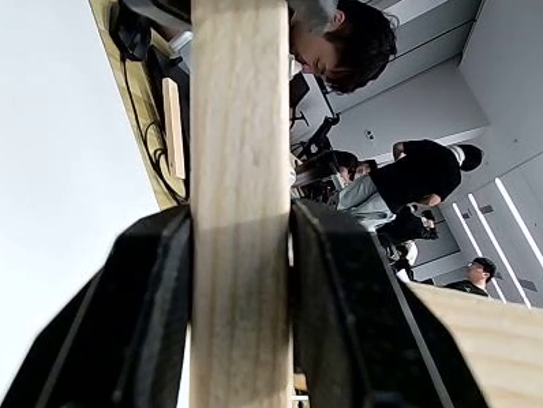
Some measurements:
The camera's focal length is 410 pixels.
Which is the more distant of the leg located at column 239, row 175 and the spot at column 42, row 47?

The spot at column 42, row 47 is further away.

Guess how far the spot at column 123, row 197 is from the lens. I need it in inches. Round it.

Roughly 15in from the viewpoint.

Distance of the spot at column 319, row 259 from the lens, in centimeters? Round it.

About 7cm from the camera.

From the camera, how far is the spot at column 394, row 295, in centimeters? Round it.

The depth is 7cm.

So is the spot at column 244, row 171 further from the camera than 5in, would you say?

No

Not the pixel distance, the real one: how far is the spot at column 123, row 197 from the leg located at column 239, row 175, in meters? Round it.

Roughly 0.31m.

